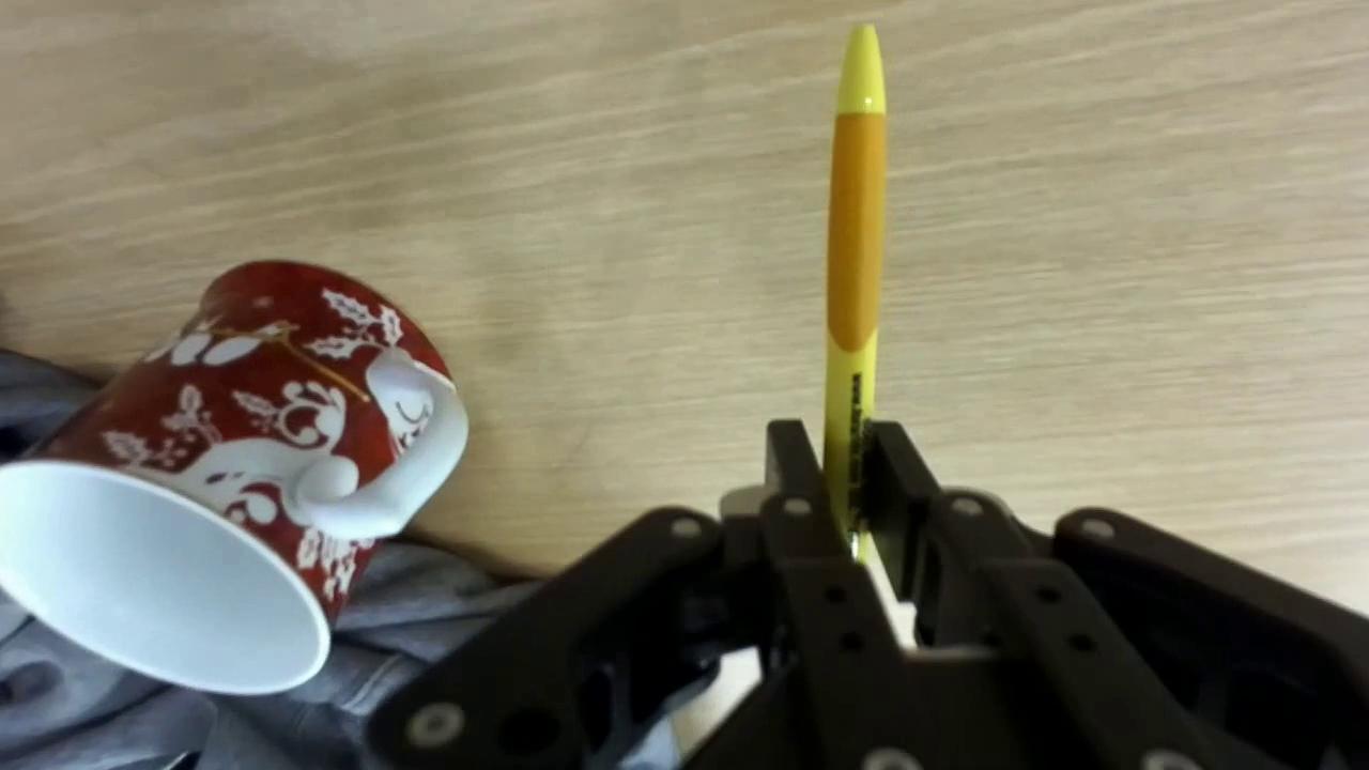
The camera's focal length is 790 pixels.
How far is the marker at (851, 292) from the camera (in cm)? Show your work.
True size: about 1.0 cm
Edge pixels: (825, 292), (879, 294)
Apparent size = sqrt((879 - 825)^2 + (294 - 292)^2) = 54 px
Distance = focal length * true size / apparent size = 790 * 1.0 / 54 = 14.6 cm
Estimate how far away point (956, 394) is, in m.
0.239
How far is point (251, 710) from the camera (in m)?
0.286
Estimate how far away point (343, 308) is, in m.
0.228
